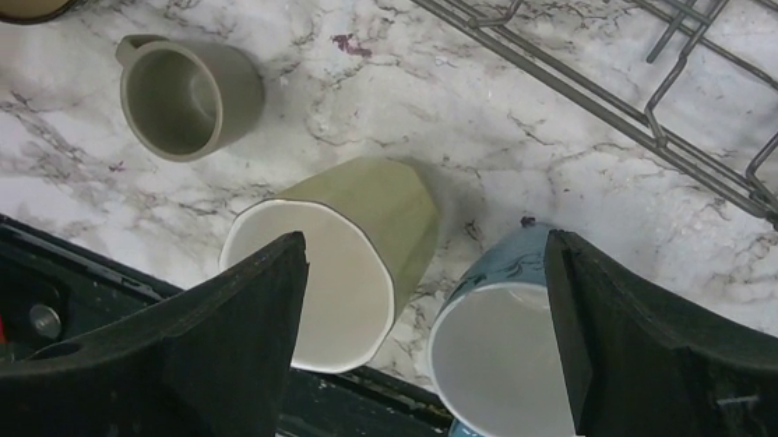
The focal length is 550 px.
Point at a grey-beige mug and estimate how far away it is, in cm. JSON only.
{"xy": [189, 94], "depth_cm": 34.2}
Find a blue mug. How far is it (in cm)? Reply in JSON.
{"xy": [493, 359], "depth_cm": 25.7}
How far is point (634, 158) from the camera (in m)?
0.30
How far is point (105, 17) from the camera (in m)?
0.36
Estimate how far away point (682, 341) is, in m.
0.07
